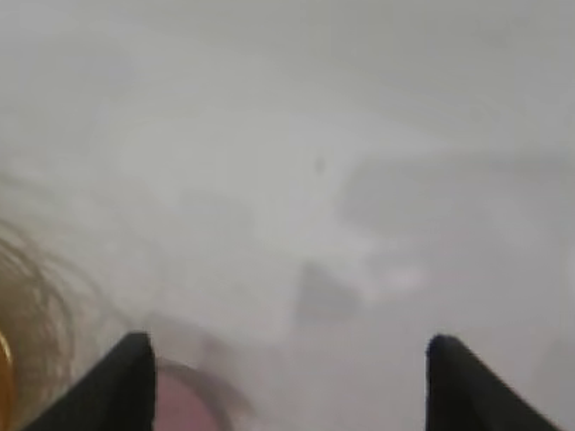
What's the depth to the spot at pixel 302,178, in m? ~0.248 meters
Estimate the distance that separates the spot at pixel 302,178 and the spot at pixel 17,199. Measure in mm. ~108 millimeters
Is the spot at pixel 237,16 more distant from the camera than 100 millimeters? Yes
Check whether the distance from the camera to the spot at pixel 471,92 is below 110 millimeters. No
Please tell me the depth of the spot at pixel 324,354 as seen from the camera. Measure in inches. ~9.4 inches
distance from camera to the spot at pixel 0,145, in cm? ~27.5 centimeters
